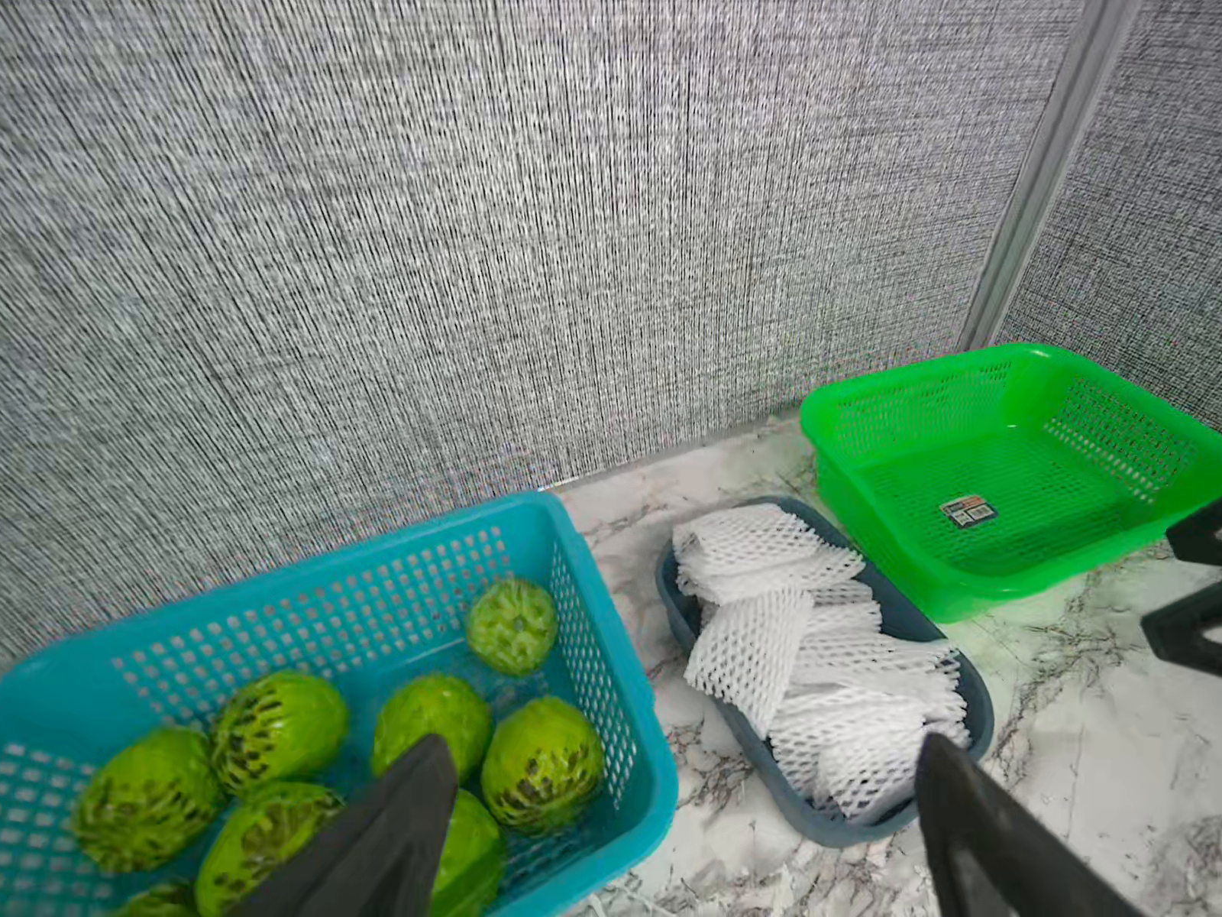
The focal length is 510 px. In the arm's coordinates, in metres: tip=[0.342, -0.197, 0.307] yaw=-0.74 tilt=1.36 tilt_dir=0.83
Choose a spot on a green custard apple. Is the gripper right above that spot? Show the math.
Green custard apple: pixel (153, 797)
Going straight down, the gripper lands: below the picture
Offset right in the picture ≈ -0.297 m
Offset up in the picture ≈ 0.076 m
Picture right, in the arm's axes = (cos(yaw), sin(yaw)) = (cos(-0.74), sin(-0.74)) = (0.738, -0.674)
Picture up, in the arm's axes = (-sin(yaw), cos(yaw)) = (0.674, 0.738)
Move = offset right × picture right + offset up × picture up = -0.297 × (0.738, -0.674) + 0.076 × (0.674, 0.738) = (-0.168, 0.256) m
Target = tip + move = (0.342, -0.197) + (-0.168, 0.256) = (0.174, 0.059) m
Length of the move = √((-0.168)² + 0.256²) = 0.306 m
Lined up (within 0.02 m)? 0.306 ≥ 0.02, so no
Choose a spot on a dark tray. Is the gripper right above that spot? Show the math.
Dark tray: pixel (906, 622)
Going straight down, the gripper lands: below the picture
Offset right in the picture ≈ 0.183 m
Offset up in the picture ≈ 0.194 m
Picture right, in the arm's axes = (cos(yaw), sin(yaw)) = (cos(-0.74), sin(-0.74)) = (0.738, -0.674)
Picture up, in the arm's axes = (-sin(yaw), cos(yaw)) = (0.674, 0.738)
Move = offset right × picture right + offset up × picture up = 0.183 × (0.738, -0.674) + 0.194 × (0.674, 0.738) = (0.266, 0.020) m
Target = tip + move = (0.342, -0.197) + (0.266, 0.020) = (0.608, -0.177) m
Length of the move = √(0.266² + 0.020²) = 0.267 m
Lined up (within 0.02 m)? 0.267 ≥ 0.02, so no
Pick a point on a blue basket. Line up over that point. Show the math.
Blue basket: pixel (351, 616)
Going straight down, the gripper lands: below the picture
Offset right in the picture ≈ -0.240 m
Offset up in the picture ≈ 0.193 m
Picture right, in the arm's axes = (cos(yaw), sin(yaw)) = (cos(-0.74), sin(-0.74)) = (0.738, -0.674)
Picture up, in the arm's axes = (-sin(yaw), cos(yaw)) = (0.674, 0.738)
Move = offset right × picture right + offset up × picture up = -0.240 × (0.738, -0.674) + 0.193 × (0.674, 0.738) = (-0.047, 0.304) m
Target = tip + move = (0.342, -0.197) + (-0.047, 0.304) = (0.295, 0.107) m
Length of the move = √((-0.047)² + 0.304²) = 0.308 m
Lined up before the move (within 0.02 m)? 0.308 ≥ 0.02, so no
